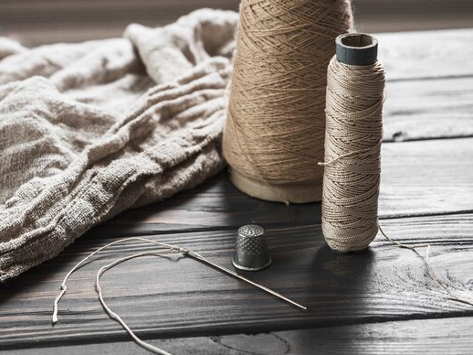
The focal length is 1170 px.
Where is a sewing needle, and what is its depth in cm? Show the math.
Location: (241, 277)
Opposite edges: (182, 248), (306, 308)
Span in pixels = sqrt((306 - 182)^2 + (308 - 248)^2) = 138 px
Real span: about 6.9 cm
Depth = focal length * real span / span in pixels = 1170 * 6.9 / 138 = 58.5 cm
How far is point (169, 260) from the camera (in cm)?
58.3
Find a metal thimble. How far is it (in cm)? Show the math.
Location: (251, 249)
Opposite edges: (250, 225), (252, 270)
Span in pixels = sqrt((252 - 250)^2 + (270 - 225)^2) = 45 px
Real span: about 2.2 cm
Depth = focal length * real span / span in pixels = 1170 * 2.2 / 45 = 57.2 cm
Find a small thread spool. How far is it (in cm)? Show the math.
Location: (352, 143)
Opposite edges: (349, 251), (358, 33)
Span in pixels = sqrt((358 - 349)^2 + (251 - 33)^2) = 218 px
Real span: about 10.4 cm
Depth = focal length * real span / span in pixels = 1170 * 10.4 / 218 = 55.8 cm
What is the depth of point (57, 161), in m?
0.619
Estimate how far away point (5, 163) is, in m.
0.615
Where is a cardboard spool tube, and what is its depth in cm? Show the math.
Location: (356, 48)
Opposite edges: (336, 47), (377, 51)
Span in pixels = sqrt((377 - 336)^2 + (51 - 47)^2) = 41 px
Real span: about 1.9 cm
Depth = focal length * real span / span in pixels = 1170 * 1.9 / 41 = 54.2 cm
